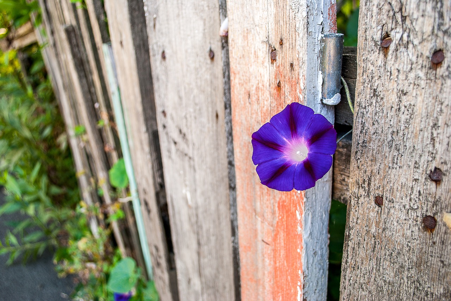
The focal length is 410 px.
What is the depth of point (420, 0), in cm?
28.5
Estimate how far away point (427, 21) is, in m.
0.285
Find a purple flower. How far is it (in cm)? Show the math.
Pixel: (293, 148)
Edges: (264, 184), (321, 115)
Apparent span = sqrt((321 - 264)^2 + (184 - 115)^2) = 89 px
True span: about 7.4 cm
Distance = focal length * true span / apparent span = 410 * 7.4 / 89 = 34.1 cm
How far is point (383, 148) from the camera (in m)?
0.315
